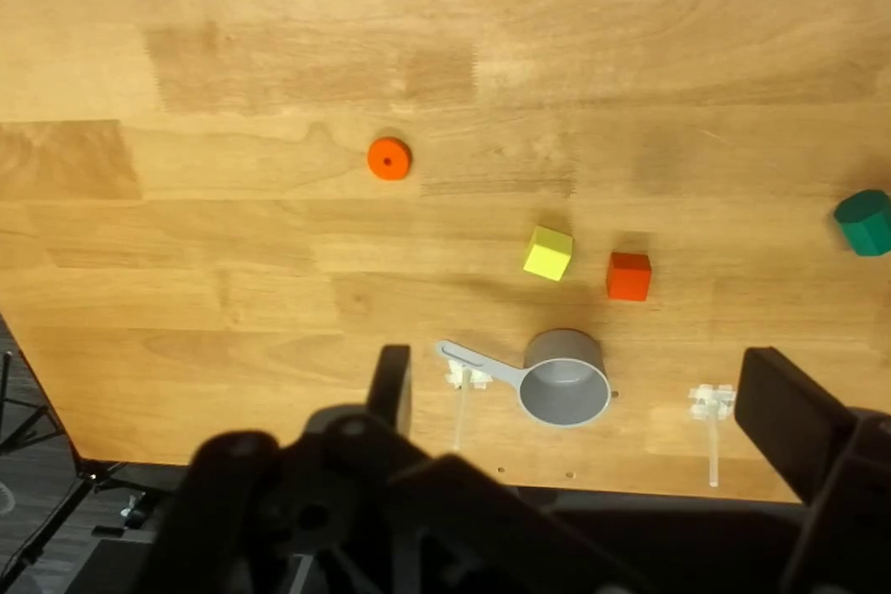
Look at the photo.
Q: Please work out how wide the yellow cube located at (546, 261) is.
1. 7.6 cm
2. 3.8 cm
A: 2
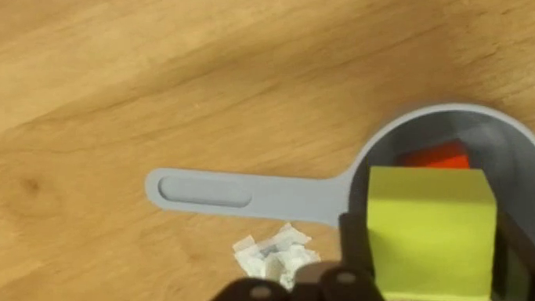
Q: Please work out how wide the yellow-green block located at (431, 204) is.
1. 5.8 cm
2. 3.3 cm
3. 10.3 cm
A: 2
